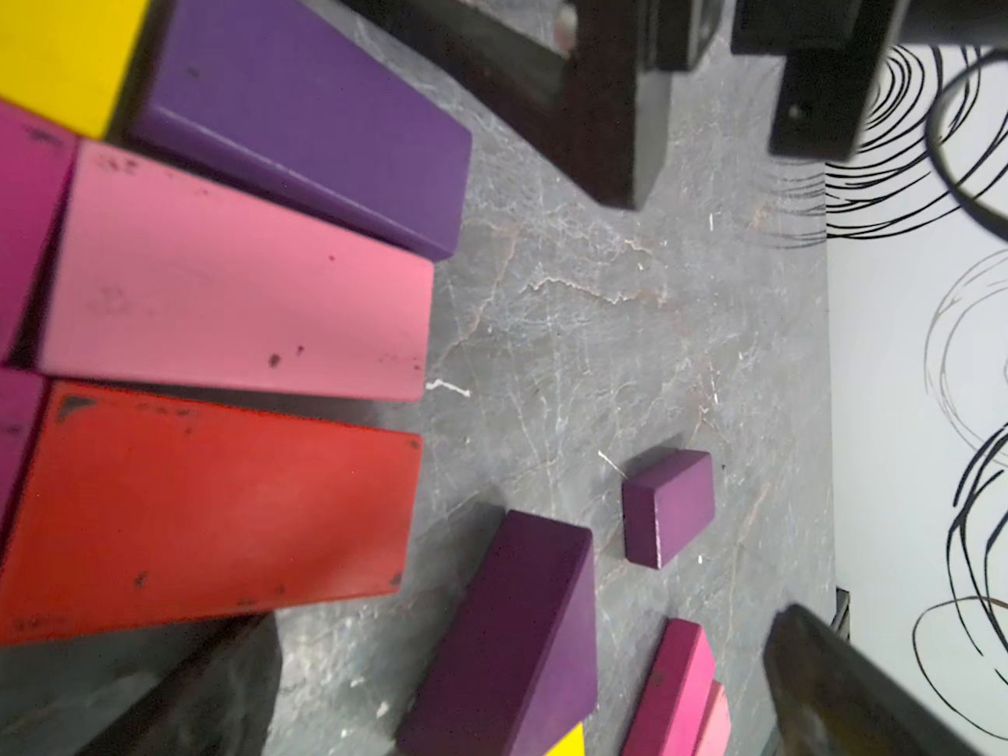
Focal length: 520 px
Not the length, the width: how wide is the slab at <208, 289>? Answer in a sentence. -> The slab at <208, 289> measures 0.028 meters across.
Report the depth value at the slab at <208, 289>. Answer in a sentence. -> The estimated depth of the slab at <208, 289> from the camera is 0.078 meters.
